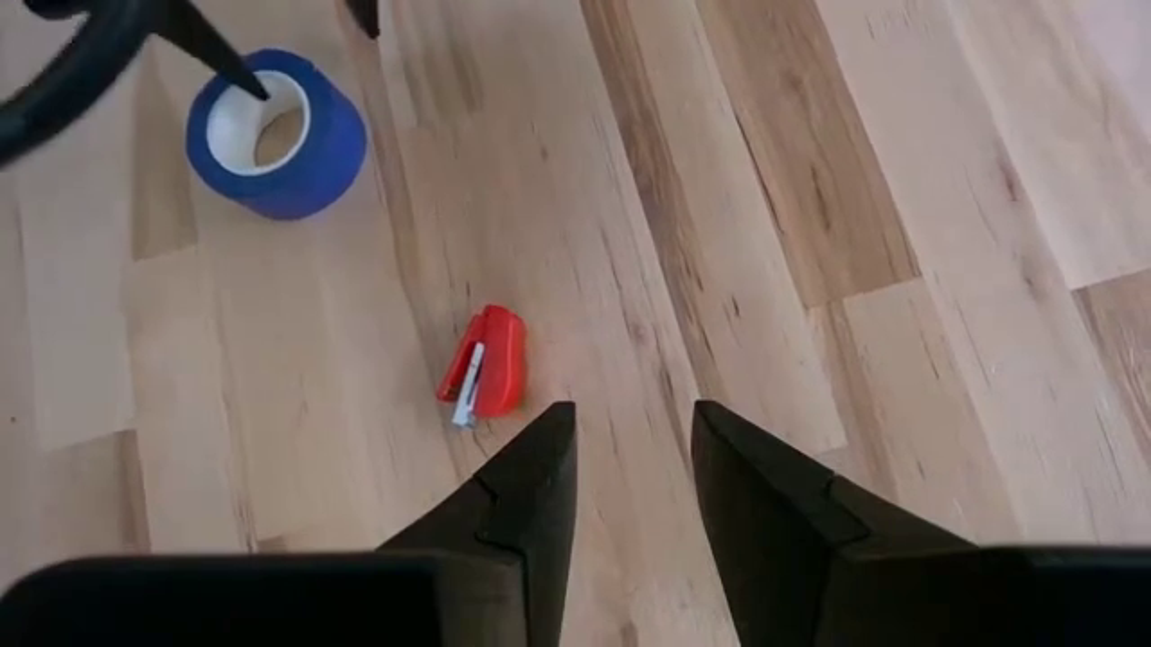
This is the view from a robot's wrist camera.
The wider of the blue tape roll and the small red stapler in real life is the blue tape roll.
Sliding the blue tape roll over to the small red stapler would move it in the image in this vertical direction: down.
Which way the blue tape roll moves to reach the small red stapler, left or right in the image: right.
